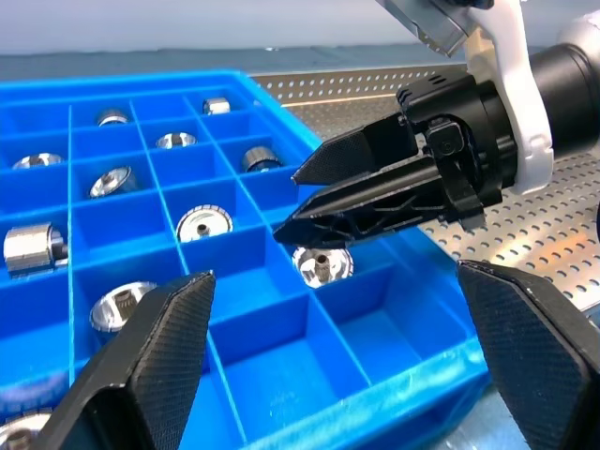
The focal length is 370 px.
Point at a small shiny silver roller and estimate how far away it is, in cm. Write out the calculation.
Pixel: (259, 158)
Opposite edges: (242, 160), (276, 157)
Span in the image = sqrt((276 - 242)**2 + (160 - 157)**2) = 34 px
Physical span ~ 2.6 cm
Distance = focal length * physical span / span in the image = 370 * 2.6 / 34 = 28.3 cm
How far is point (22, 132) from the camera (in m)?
0.293
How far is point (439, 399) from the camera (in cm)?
12.4
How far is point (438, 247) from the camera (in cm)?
17.7
